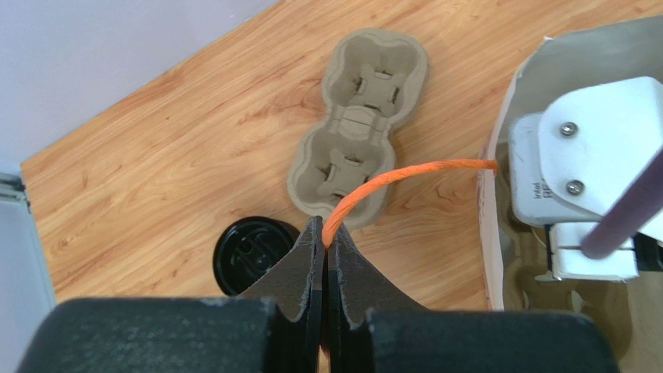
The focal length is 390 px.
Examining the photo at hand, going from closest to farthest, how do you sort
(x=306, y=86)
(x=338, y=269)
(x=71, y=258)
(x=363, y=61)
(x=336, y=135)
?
(x=338, y=269) → (x=336, y=135) → (x=363, y=61) → (x=306, y=86) → (x=71, y=258)

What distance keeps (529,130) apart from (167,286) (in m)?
0.471

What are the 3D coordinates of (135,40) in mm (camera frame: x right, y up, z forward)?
(-246, 183, 476)

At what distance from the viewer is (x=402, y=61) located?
1.393ft

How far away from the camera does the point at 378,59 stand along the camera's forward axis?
1.443ft

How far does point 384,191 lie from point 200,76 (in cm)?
31.8

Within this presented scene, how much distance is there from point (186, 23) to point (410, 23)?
284mm

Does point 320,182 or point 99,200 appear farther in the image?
point 99,200

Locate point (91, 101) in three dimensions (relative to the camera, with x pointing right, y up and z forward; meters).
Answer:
(-0.337, 0.119, 0.535)

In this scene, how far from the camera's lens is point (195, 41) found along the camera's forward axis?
1.717 ft

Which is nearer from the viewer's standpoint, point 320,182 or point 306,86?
point 320,182

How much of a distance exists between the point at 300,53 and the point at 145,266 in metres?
0.345

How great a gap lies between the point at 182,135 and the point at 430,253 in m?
0.356

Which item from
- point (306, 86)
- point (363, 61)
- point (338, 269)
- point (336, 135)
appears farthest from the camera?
point (306, 86)

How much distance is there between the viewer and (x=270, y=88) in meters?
0.506

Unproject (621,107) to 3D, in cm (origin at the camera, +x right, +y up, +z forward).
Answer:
(9.4, 2.6, 12.5)

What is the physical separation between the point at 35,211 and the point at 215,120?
1.010 feet

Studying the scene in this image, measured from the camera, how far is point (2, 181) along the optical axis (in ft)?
1.902

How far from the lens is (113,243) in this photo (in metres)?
0.520

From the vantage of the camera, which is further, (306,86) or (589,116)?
(306,86)

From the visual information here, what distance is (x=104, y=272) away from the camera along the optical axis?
0.515 metres

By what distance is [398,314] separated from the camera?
3.3 centimetres

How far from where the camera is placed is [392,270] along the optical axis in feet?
1.426
